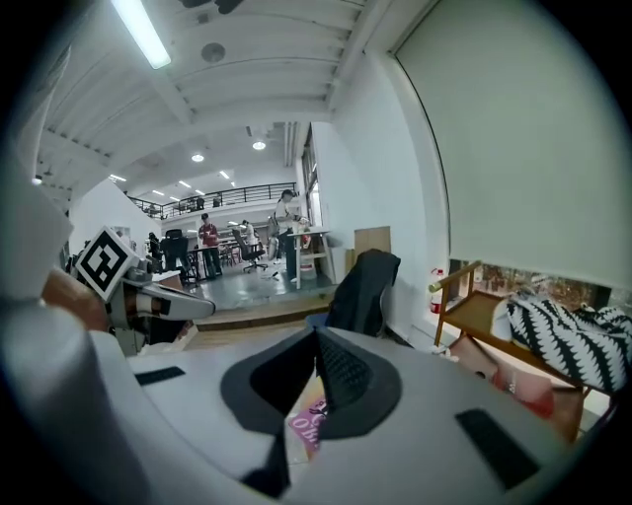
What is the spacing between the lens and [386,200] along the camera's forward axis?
1.060 m

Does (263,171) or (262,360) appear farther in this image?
(263,171)

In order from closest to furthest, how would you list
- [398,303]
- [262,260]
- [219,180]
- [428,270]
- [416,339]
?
[428,270] → [416,339] → [398,303] → [262,260] → [219,180]

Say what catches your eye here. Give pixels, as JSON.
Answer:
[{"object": "book", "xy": [308, 425]}]

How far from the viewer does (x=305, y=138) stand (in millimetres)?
4680

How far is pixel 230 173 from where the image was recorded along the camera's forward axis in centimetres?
469.0

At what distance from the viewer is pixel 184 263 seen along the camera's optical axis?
217.3cm

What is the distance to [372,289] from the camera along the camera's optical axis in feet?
2.280

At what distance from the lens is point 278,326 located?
1.429m

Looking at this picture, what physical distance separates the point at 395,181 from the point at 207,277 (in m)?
4.008

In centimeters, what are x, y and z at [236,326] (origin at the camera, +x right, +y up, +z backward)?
(-89.0, -78.9, -139.3)

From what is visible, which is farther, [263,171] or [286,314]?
[263,171]

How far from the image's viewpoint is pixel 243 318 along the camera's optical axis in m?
1.449

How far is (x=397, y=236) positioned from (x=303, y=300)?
131.3cm

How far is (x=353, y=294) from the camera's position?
0.836 m

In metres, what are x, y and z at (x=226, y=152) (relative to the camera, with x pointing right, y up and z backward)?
(-3.417, 3.785, -4.347)

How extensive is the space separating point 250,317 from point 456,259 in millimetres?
1890

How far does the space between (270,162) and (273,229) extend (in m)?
4.187
